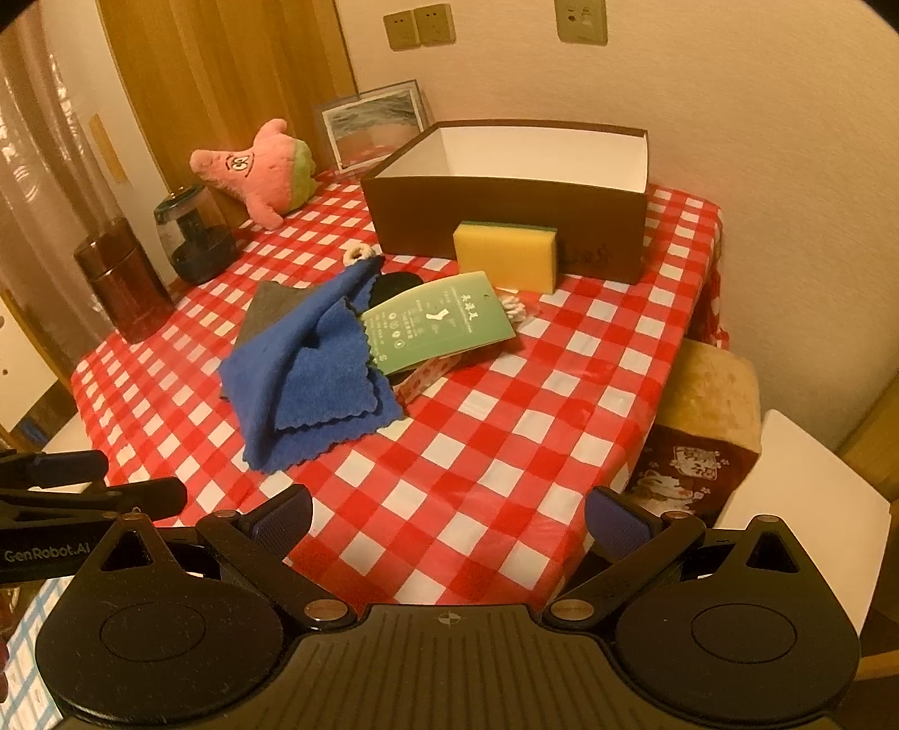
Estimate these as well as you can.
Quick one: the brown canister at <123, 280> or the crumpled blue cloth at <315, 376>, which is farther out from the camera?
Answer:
brown canister
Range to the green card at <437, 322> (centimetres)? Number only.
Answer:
39.4
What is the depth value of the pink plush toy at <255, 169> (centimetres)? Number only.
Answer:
62.2
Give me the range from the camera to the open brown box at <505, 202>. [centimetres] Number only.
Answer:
42.4
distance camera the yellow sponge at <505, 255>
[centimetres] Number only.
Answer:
43.4
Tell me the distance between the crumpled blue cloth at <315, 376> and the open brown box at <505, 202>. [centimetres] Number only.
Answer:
27.1
